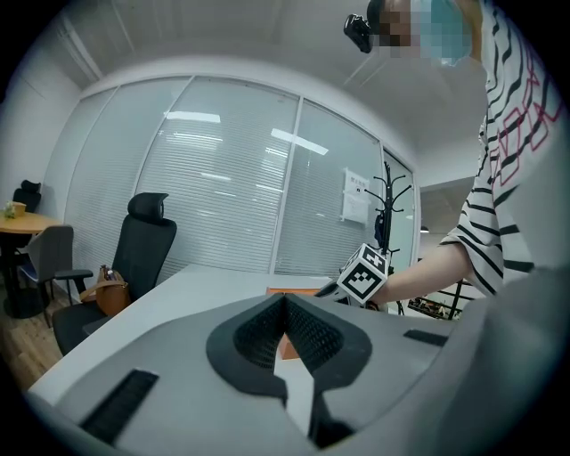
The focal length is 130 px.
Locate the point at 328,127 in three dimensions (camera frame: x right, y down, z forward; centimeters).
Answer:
(42.7, -98.8, 111.1)

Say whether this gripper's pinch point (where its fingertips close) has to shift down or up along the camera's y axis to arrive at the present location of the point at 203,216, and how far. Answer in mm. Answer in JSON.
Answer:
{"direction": "up", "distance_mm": 128}

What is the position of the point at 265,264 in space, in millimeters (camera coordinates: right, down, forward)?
(-134, 262, 928)

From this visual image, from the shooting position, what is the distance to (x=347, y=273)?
222 mm

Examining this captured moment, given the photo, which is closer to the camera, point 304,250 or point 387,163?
point 304,250

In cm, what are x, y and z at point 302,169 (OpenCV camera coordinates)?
(14.1, -46.8, 102.2)

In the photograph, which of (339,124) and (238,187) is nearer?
(238,187)

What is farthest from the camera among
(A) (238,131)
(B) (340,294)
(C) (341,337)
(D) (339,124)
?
(D) (339,124)

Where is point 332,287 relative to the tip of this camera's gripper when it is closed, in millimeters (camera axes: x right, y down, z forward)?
(111, 94, 198)

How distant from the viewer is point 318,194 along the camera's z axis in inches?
41.62

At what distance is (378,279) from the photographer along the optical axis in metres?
0.195

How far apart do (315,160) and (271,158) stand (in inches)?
15.15

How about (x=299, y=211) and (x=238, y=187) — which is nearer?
(x=238, y=187)

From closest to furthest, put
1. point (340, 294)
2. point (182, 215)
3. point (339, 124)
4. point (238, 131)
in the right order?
point (340, 294) → point (182, 215) → point (238, 131) → point (339, 124)

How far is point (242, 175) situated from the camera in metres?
0.889

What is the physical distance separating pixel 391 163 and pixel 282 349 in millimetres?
2248

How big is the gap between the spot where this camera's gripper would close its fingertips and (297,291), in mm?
430

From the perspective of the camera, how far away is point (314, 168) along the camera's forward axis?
3.455ft

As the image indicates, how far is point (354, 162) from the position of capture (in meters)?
1.183

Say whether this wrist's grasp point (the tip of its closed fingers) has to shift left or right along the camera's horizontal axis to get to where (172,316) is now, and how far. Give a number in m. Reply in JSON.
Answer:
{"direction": "left", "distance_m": 0.326}

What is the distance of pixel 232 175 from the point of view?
871 millimetres

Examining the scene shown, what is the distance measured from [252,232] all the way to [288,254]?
0.992 feet

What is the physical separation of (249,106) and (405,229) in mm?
2337

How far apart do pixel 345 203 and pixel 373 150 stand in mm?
893

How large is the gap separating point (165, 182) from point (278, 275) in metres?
1.044

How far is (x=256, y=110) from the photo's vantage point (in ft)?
3.001

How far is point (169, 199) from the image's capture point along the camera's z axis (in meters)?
0.746
